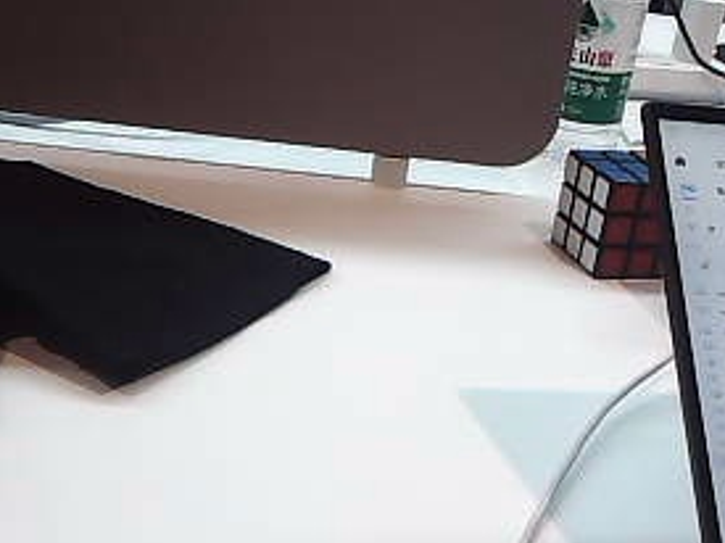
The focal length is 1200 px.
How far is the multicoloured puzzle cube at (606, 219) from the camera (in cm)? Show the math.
Actual size ~ 7.5 cm
Endpoints: (606, 148), (606, 278)
Size in the image = 278 - 148 = 130 px
Distance from the camera = focal length * actual size / size in the image = 1200 * 7.5 / 130 = 69.2 cm
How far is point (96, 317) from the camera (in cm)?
54.6
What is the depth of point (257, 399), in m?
0.509
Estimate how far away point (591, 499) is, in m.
0.480
